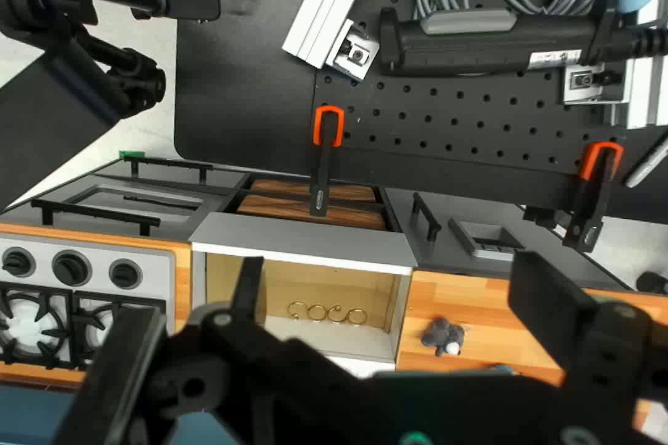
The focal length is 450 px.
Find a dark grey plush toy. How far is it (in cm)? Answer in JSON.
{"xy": [436, 333], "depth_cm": 62.8}
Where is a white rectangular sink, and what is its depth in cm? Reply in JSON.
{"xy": [303, 243], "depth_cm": 73.0}
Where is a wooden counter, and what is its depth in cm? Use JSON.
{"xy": [458, 301], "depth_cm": 65.2}
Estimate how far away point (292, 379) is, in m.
0.085
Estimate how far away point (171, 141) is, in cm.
120.1
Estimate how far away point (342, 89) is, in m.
0.435
